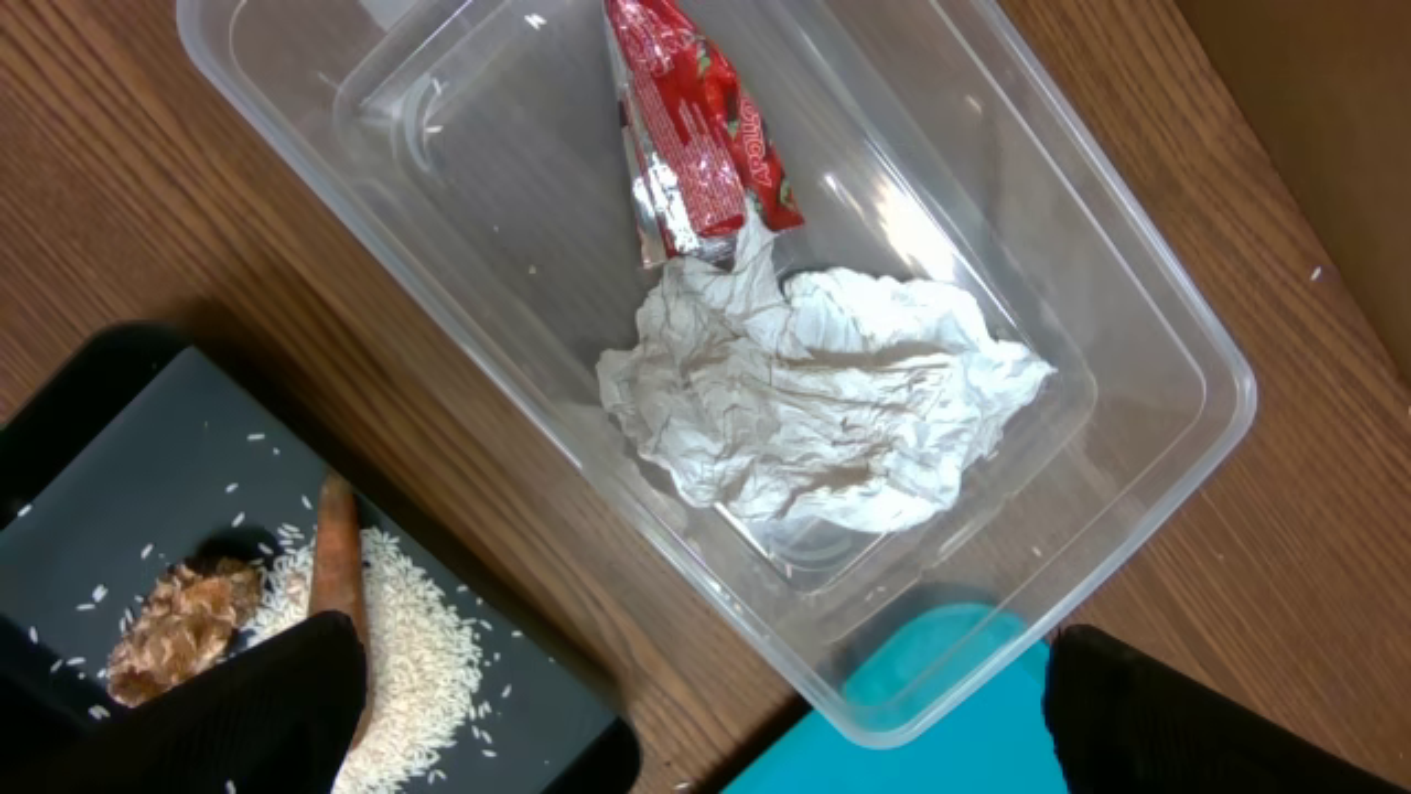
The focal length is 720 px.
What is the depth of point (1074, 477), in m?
0.344
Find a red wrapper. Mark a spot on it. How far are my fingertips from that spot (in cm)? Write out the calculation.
Where the fingertips would meet: at (702, 653), depth ≈ 9.5 cm
Red wrapper: at (702, 157), depth ≈ 27.1 cm
Ahead = object depth - fingertip depth = 27.1 - 9.5 = 17.6 cm
Right of the fingertips ≈ -0.2 cm
Down from the fingertips ≈ -12.6 cm
Straight-line distance = √(ahead² + right² + down²) = √(17.6² + (-0.2)² + (-12.6)²) = 21.6 cm
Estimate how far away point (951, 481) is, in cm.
29.8
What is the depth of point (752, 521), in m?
0.319
